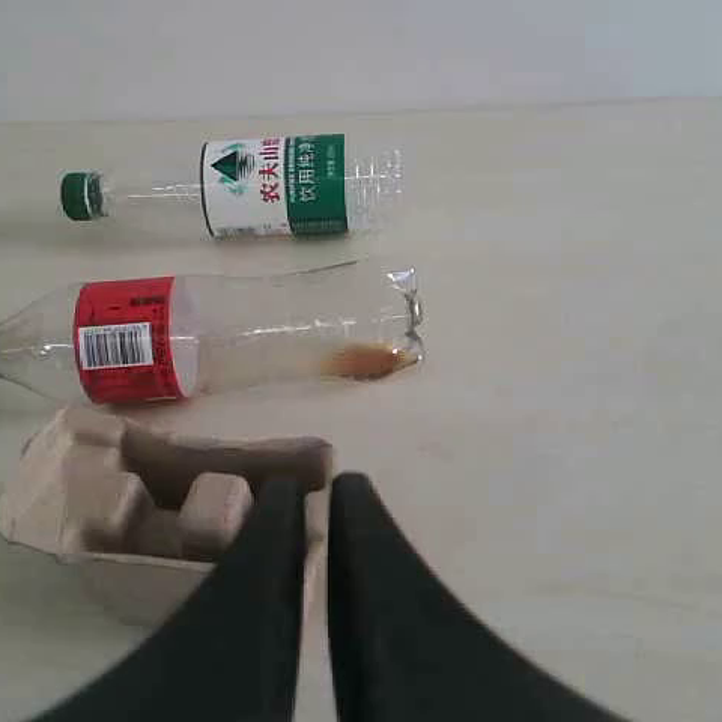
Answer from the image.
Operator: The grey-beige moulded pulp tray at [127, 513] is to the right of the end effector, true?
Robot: No.
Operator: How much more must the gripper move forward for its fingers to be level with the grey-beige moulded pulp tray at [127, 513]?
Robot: 14.2 cm.
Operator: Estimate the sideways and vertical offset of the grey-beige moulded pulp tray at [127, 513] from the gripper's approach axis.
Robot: Left 7.1 cm and down 9.4 cm.
